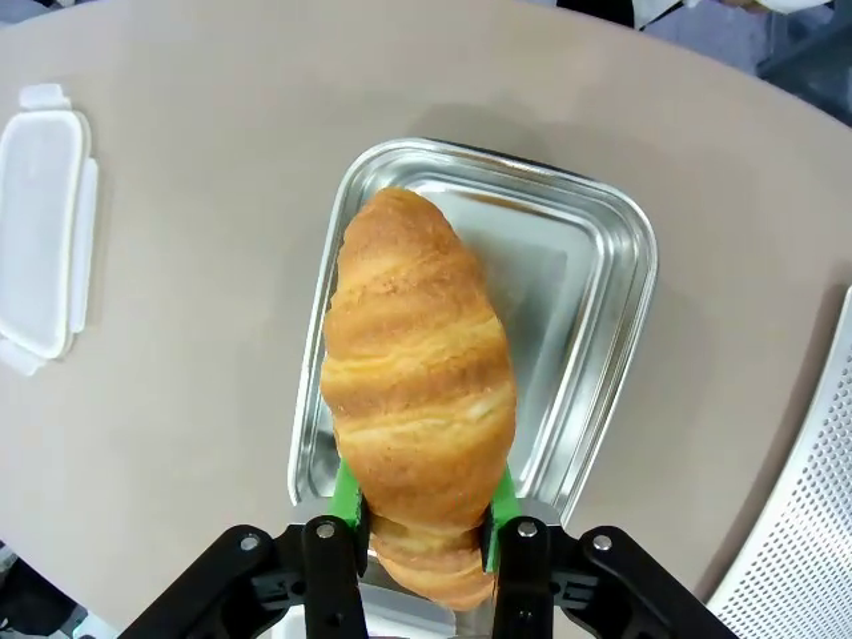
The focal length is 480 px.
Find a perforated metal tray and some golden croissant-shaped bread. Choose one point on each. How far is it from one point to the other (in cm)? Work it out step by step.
Perforated metal tray: at (786, 589), depth ≈ 24.0 cm
Golden croissant-shaped bread: at (418, 380), depth ≈ 11.1 cm
Offset across the image ≈ 31.3 cm
Depth offset = 24.0 − 11.1 = 12.9 cm
Distance = √(offset across the image² + depth offset²) = √(31.3² + 12.9²) = 33.9 cm
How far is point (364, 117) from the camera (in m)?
0.23
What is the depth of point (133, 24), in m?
0.24
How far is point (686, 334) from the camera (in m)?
0.22
